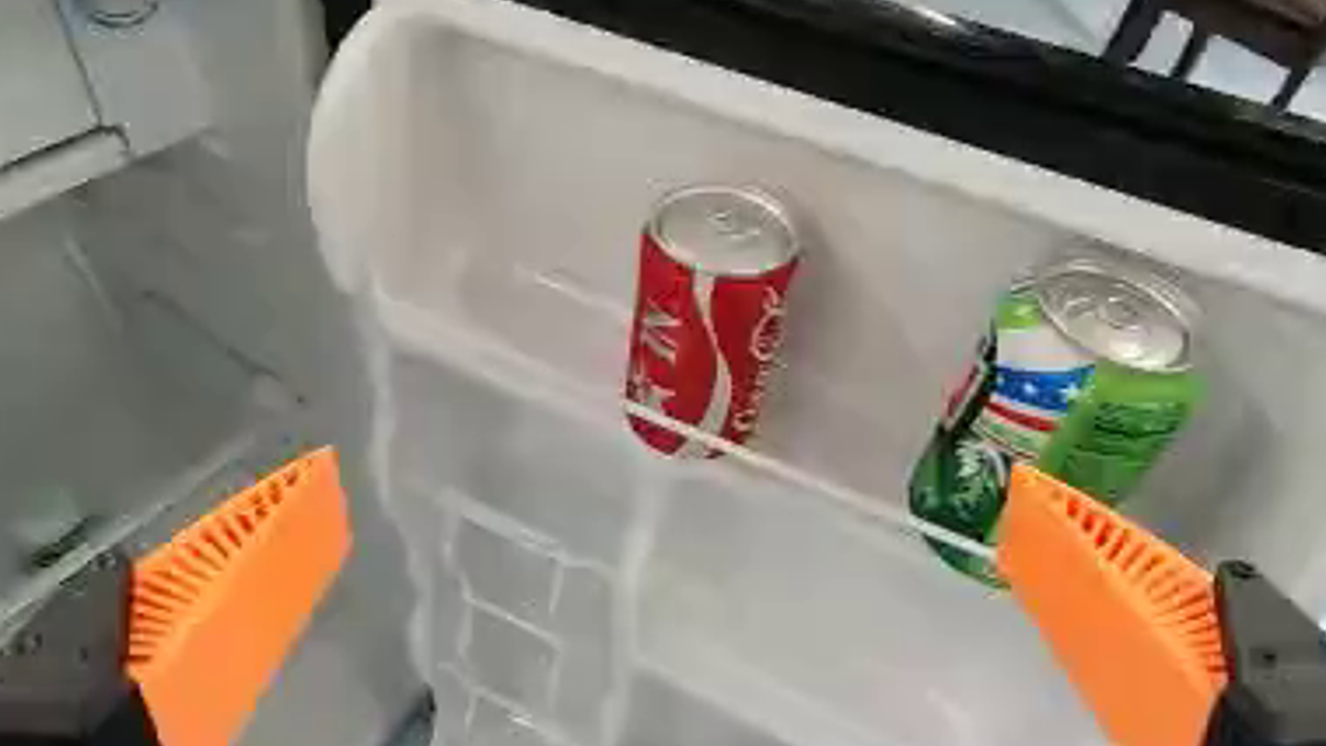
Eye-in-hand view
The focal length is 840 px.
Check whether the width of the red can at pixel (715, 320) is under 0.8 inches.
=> No
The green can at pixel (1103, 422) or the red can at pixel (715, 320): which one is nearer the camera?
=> green can
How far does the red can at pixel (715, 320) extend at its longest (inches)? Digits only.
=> 3.7
